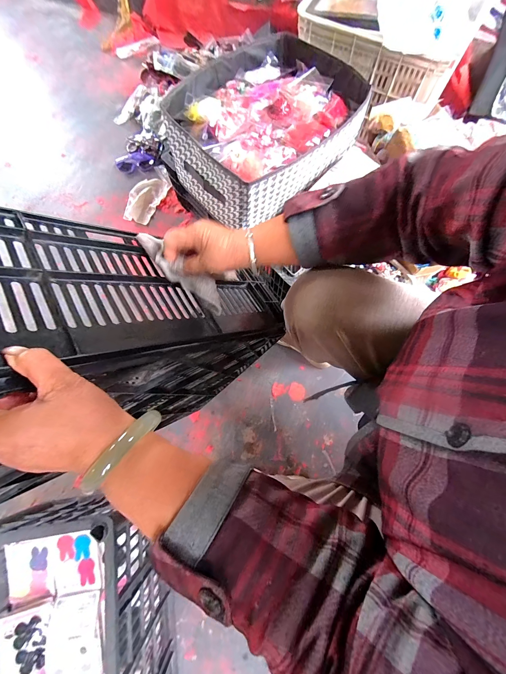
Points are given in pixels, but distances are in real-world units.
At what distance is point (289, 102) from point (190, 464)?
752mm

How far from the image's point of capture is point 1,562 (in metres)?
0.55

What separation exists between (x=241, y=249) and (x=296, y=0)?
141.3cm

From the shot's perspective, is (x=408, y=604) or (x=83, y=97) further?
(x=83, y=97)

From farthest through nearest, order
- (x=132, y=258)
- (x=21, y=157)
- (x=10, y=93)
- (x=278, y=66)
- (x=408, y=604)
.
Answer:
(x=10, y=93)
(x=21, y=157)
(x=278, y=66)
(x=132, y=258)
(x=408, y=604)

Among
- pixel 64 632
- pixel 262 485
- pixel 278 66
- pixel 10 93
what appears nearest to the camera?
pixel 262 485

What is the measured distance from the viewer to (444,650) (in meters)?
0.14

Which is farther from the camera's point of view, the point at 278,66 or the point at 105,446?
the point at 278,66

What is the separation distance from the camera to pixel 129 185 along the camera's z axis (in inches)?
40.29

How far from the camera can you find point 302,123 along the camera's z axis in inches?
24.09

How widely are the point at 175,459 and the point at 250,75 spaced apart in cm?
87.2

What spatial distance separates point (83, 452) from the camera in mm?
192

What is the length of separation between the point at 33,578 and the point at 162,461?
2.193 feet

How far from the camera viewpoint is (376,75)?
0.82 meters

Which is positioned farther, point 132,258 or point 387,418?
point 132,258

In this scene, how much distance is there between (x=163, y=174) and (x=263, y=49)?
1.671 feet

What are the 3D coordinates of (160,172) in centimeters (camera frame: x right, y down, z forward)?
(-35.7, -63.5, 101.6)

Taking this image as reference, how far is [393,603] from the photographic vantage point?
0.17 m

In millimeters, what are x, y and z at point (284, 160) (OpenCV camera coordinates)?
(69, -384, 573)

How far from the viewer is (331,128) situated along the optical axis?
0.60 meters

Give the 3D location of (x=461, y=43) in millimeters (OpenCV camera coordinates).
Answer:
(699, -987, 886)

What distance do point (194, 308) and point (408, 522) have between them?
0.33 meters

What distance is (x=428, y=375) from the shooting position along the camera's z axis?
8.30 inches
